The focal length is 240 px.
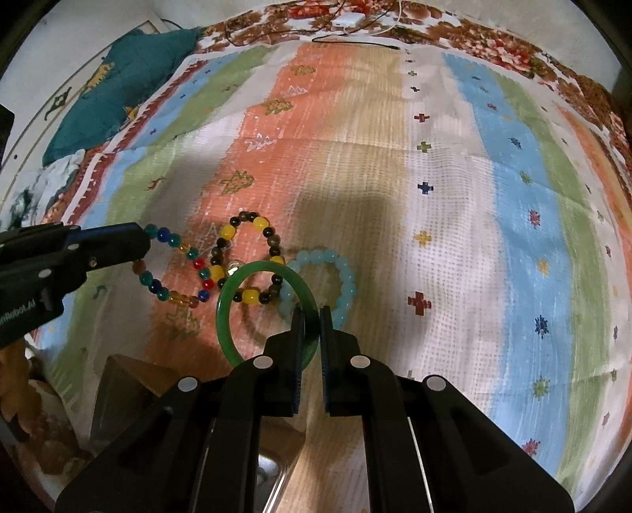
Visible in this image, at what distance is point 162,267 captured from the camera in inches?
8.30

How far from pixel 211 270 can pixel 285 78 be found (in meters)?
0.345

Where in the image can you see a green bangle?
(225,316)

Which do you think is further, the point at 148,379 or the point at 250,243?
the point at 250,243

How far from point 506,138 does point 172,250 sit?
43.2 cm

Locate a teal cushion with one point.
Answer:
(119, 91)

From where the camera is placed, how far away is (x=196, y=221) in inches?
9.06

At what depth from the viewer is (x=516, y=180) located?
0.198 m

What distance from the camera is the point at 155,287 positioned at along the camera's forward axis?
0.123m

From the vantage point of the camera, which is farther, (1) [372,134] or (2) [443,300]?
(1) [372,134]

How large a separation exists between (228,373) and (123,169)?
1.263 feet

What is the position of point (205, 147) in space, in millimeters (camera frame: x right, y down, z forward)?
(-148, -150, 280)

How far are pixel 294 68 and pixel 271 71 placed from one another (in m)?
0.046

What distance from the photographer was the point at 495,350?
14.4cm

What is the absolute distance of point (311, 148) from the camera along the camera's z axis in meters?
0.248

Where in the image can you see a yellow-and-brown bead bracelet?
(259, 223)

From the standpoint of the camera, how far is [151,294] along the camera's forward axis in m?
0.200

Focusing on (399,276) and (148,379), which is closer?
(148,379)

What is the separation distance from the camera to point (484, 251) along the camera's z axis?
0.584 ft

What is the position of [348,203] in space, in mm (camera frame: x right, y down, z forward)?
(30, -50, 215)

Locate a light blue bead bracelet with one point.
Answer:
(348, 276)

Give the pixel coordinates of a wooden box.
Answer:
(130, 379)
